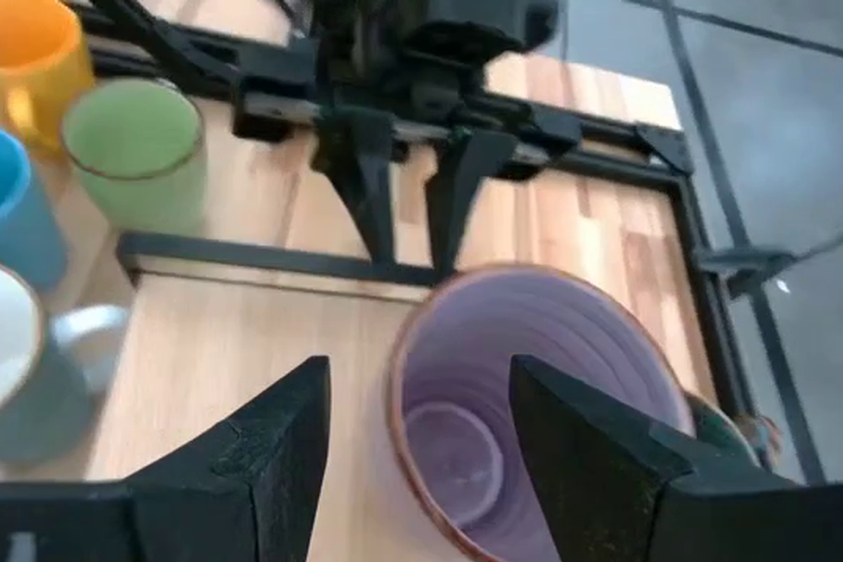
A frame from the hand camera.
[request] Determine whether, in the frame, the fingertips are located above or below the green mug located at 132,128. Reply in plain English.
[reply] In the frame, the fingertips are below the green mug located at 132,128.
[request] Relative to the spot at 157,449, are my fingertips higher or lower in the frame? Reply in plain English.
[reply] The fingertips are higher in the frame.
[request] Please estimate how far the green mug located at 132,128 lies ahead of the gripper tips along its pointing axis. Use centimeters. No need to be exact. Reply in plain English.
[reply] Moving straight along its axis, the tool tip reaches the level of the green mug located at 132,128 after 27 cm.
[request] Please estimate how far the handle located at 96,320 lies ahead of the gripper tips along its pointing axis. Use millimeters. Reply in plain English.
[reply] Ignoring sideways offset, the handle located at 96,320 is ahead of the fingertips along the gripper's pointing direction by 151 mm.
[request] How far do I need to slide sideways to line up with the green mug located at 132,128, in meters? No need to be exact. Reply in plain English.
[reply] Measured sideways from the fingers, the position of the green mug located at 132,128 is 0.18 m left.
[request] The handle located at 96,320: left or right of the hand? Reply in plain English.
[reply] For alignment with the handle located at 96,320, the direction of travel is left.
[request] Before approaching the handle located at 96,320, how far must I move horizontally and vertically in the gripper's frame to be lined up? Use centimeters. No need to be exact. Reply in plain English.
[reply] The alignment correction needed for the handle located at 96,320 in the gripper's frame is 16 cm left and 6 cm down.
